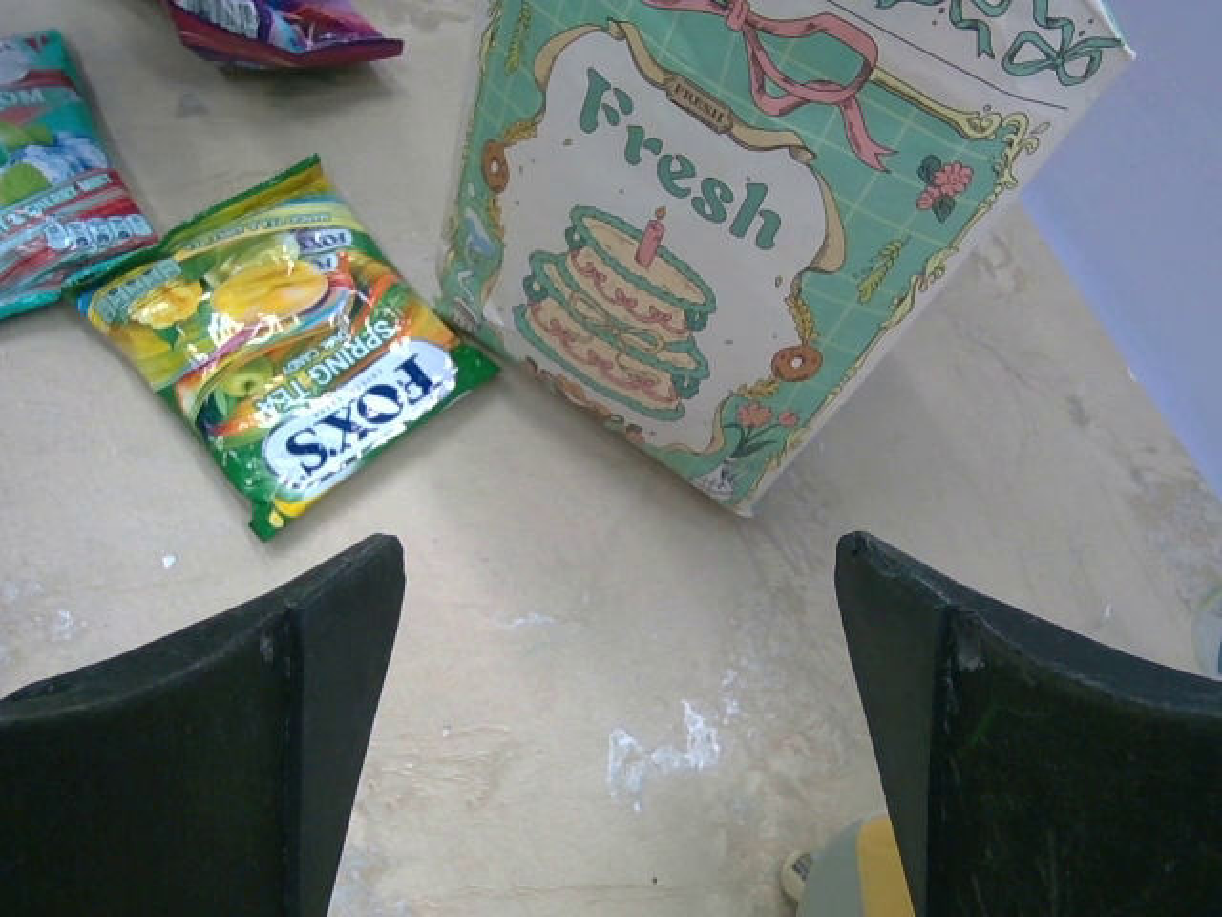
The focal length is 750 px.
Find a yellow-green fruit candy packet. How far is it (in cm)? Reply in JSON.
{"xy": [270, 319], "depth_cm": 35.2}
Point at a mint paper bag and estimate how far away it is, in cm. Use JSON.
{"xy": [715, 195], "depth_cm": 26.6}
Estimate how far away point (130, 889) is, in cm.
7.1
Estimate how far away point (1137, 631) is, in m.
0.460
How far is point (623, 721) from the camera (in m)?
0.360
